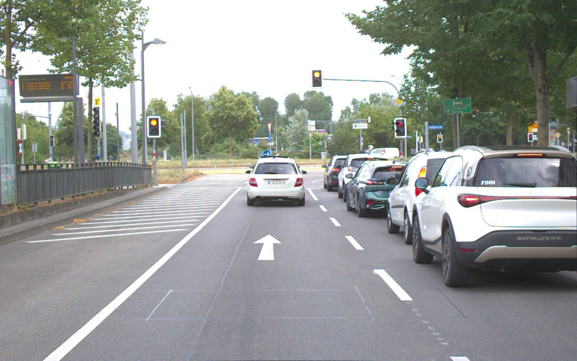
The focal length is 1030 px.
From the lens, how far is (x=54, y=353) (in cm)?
777

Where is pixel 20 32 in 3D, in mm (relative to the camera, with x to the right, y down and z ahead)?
(-5956, -3211, 23084)

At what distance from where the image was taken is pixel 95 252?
1620cm

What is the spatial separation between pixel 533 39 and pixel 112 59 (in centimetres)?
1379

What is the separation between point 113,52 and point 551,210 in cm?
2173

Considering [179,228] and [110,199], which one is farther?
[110,199]

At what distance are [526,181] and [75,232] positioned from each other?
10.9 m

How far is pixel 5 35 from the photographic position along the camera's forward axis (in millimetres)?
23479

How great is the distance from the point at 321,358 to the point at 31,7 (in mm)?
17287

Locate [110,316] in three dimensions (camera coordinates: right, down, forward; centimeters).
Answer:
(-167, 131, 972)

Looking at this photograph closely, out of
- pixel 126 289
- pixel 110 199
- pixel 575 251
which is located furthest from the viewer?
pixel 110 199

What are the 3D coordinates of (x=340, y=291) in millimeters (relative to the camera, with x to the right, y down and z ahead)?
(602, 1259, 11440)

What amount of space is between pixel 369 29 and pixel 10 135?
50.8 feet

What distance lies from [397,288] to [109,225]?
11.6m

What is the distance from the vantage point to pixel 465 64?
29.9m

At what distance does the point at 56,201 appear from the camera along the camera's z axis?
24.9 meters

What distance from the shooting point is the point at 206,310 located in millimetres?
10028

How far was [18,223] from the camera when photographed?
2011 centimetres

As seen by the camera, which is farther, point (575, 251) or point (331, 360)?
point (575, 251)

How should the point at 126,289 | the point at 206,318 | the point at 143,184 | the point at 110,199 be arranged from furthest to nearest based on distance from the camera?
the point at 143,184 → the point at 110,199 → the point at 126,289 → the point at 206,318

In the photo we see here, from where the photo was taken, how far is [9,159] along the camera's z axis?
2020 cm

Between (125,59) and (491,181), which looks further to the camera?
(125,59)

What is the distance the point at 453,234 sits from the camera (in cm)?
1207
